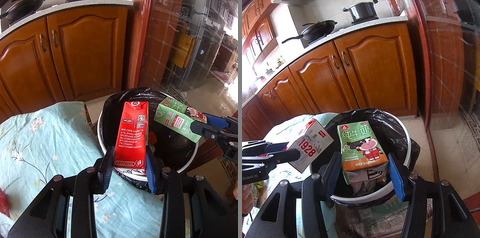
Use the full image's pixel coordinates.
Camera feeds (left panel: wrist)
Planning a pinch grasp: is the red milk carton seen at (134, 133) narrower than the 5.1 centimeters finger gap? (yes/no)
yes

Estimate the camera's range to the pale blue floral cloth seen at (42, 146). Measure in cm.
around 18.4 centimeters

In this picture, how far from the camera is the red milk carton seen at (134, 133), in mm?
around 116 millimeters

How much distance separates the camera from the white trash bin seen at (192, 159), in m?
around 0.167 meters

